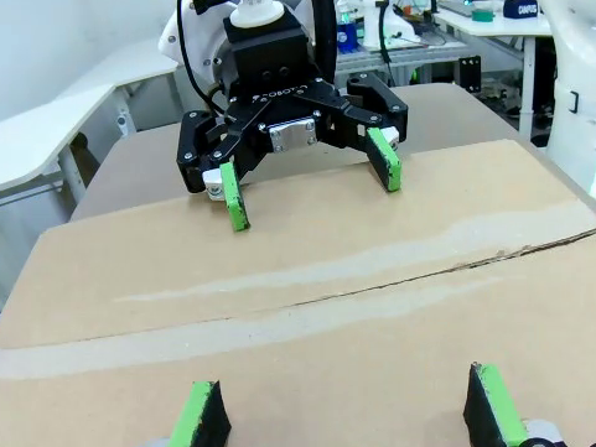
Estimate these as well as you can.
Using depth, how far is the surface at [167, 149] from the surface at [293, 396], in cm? Roughly 56.7 centimetres
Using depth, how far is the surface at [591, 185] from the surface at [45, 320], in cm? Roughly 70.3 centimetres
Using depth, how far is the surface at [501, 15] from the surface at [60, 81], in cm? Roughly 228.2 centimetres
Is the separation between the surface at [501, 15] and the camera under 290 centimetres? Yes
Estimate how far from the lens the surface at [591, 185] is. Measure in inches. Roughly 23.0 inches
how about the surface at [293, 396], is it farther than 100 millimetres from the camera Yes
